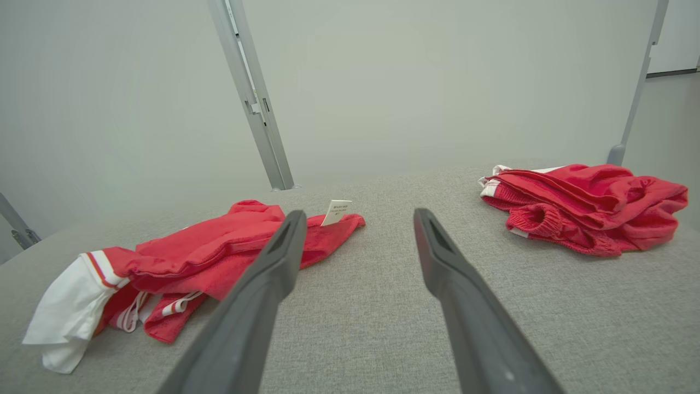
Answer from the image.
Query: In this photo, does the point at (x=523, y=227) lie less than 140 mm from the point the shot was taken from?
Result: Nope
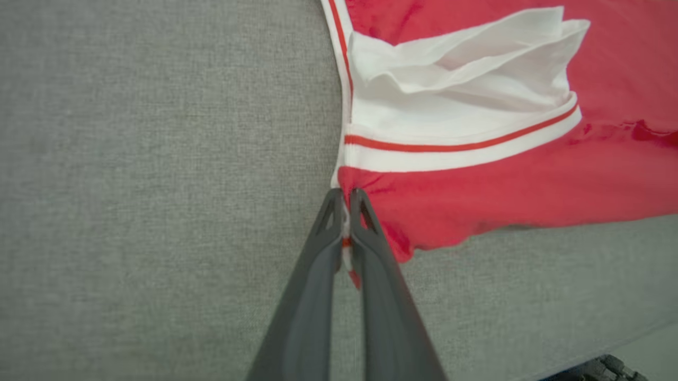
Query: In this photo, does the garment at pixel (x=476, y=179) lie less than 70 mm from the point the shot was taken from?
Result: Nope
